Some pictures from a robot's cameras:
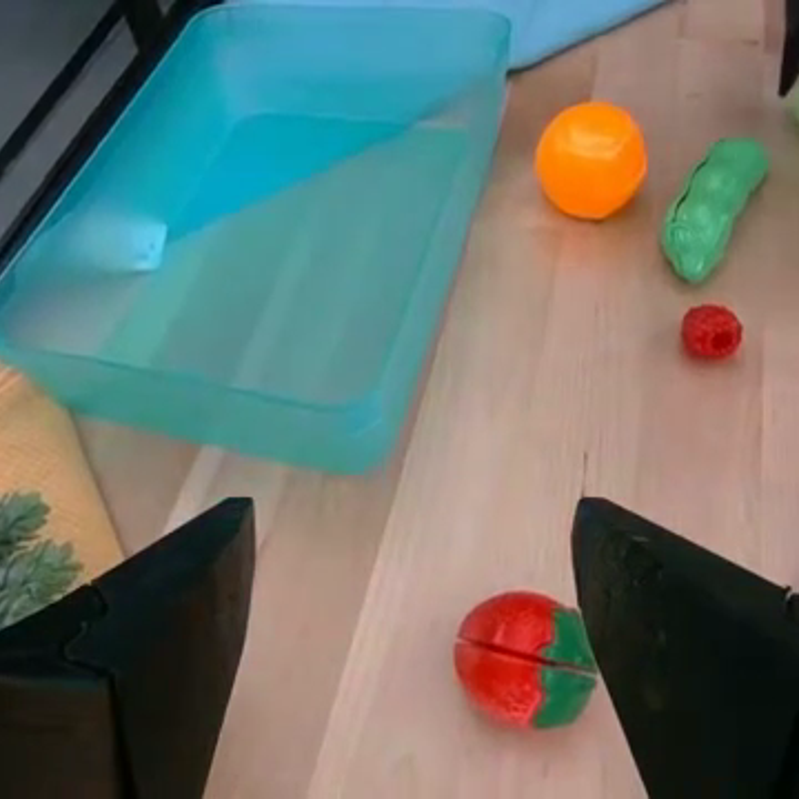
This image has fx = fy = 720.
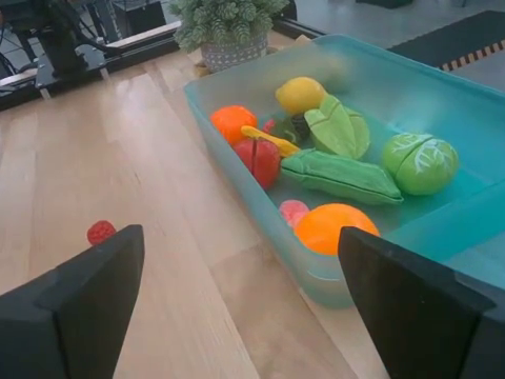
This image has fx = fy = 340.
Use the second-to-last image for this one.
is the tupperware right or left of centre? left
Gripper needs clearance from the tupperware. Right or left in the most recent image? left
